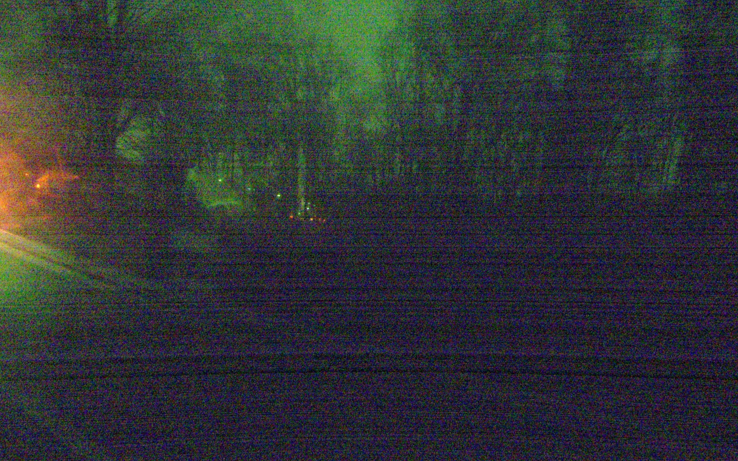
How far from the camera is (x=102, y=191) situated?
15.1 metres

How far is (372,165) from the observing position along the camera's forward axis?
304 inches

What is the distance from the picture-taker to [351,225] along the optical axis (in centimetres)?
717

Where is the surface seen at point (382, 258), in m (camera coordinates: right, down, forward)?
(0.22, 0.45, 7.06)

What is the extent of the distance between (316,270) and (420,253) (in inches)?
73.2

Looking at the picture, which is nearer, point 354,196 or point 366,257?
point 366,257

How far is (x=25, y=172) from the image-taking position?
2041 cm

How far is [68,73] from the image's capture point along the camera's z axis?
14342 millimetres

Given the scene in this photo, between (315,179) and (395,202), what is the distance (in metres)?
2.05

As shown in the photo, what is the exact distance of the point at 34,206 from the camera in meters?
21.1

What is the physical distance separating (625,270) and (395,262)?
4471 millimetres

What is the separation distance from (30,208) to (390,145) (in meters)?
17.9

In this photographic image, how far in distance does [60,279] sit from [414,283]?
18.5 feet

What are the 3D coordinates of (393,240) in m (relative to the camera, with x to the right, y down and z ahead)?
(0.39, 0.15, 7.03)

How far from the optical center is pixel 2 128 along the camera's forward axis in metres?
29.5

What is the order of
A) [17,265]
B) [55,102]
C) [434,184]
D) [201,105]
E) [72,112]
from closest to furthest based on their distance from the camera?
[434,184] → [17,265] → [201,105] → [55,102] → [72,112]

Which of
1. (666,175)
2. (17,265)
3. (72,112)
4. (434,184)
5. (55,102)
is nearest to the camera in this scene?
(434,184)

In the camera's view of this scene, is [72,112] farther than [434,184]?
Yes

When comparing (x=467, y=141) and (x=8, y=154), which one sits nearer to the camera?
(x=467, y=141)

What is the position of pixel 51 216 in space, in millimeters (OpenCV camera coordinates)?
(-13814, -591, 19100)

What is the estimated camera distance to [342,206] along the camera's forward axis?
8.35 m

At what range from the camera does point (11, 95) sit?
26765 millimetres

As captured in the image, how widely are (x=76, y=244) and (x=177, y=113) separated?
5.36 meters
